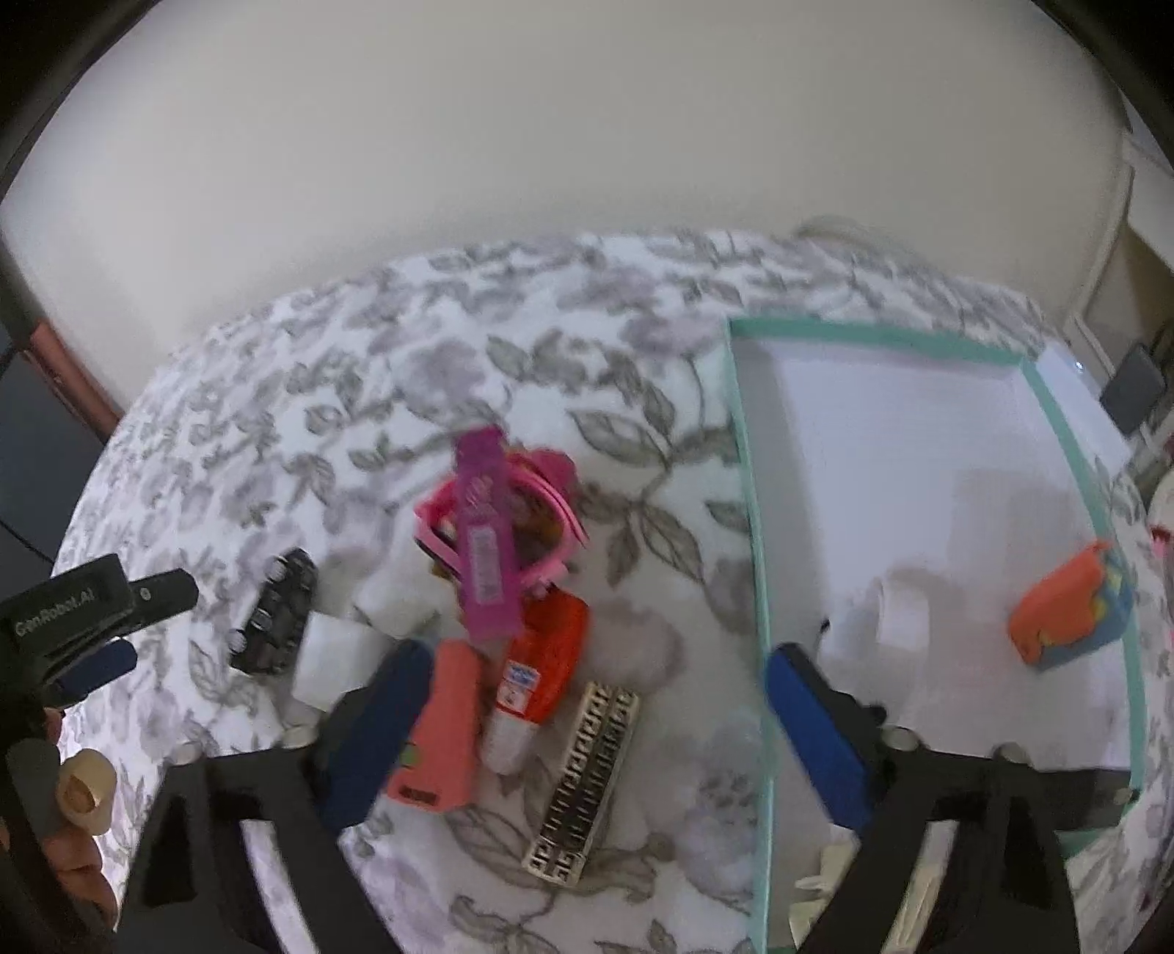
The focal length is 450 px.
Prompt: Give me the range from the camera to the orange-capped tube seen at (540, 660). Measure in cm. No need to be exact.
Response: 16

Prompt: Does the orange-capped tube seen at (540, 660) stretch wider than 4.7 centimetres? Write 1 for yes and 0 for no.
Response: 0

